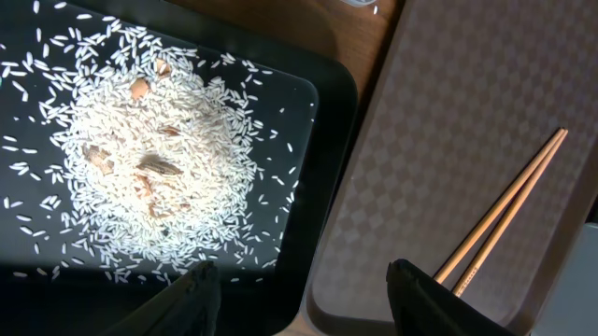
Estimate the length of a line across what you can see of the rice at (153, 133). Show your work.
True size ~ 14.0 cm
Edge pixels: (127, 45), (189, 254)
Size in pixels = sqrt((189 - 127)**2 + (254 - 45)**2) = 218 px
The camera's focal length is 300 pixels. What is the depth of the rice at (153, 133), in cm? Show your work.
Distance = focal length * true size / size in pixels = 300 * 14.0 / 218 = 19.3 cm
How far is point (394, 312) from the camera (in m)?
0.091
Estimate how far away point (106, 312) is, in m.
0.187
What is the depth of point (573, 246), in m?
0.345
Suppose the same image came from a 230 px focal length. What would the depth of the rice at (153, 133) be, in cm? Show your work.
Distance = focal length * true size / size in pixels = 230 * 14.0 / 218 = 14.8 cm
